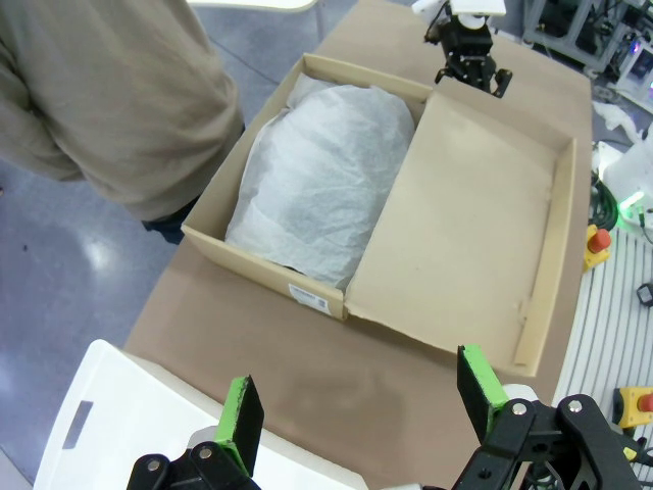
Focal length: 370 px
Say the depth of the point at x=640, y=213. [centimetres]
about 61.6 centimetres
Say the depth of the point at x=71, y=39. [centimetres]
about 33.9 centimetres
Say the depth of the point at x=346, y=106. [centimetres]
about 50.1 centimetres
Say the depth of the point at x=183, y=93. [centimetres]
about 54.5 centimetres
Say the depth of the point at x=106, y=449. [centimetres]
about 38.0 centimetres
